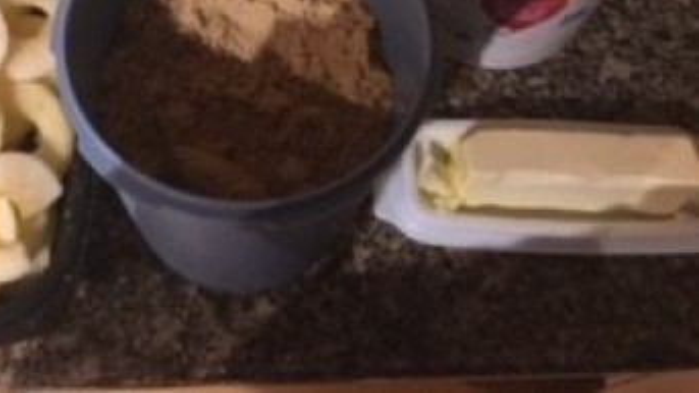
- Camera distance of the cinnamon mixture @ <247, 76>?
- Approximately 91.5 cm
